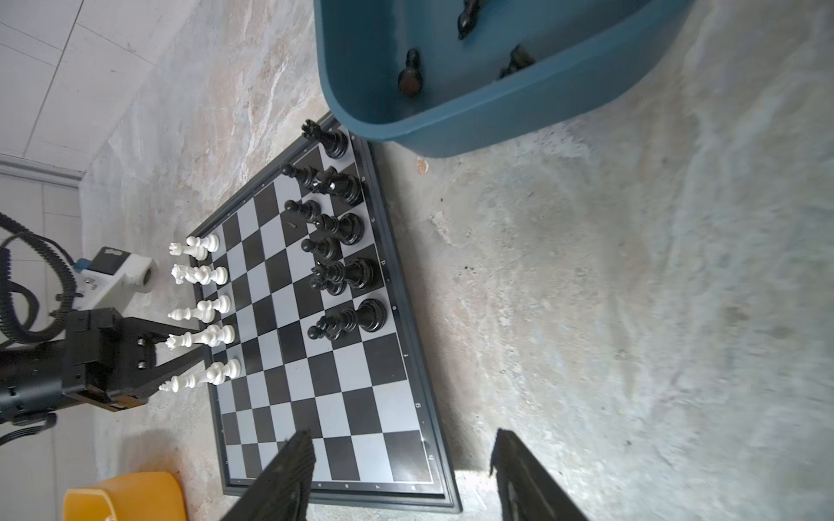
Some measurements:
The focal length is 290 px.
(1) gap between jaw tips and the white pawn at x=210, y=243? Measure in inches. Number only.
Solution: 11.1
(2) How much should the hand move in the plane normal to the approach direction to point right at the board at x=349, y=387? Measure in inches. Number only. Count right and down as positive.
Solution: [-1.3, 2.5]
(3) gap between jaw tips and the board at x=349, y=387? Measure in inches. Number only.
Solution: 4.4
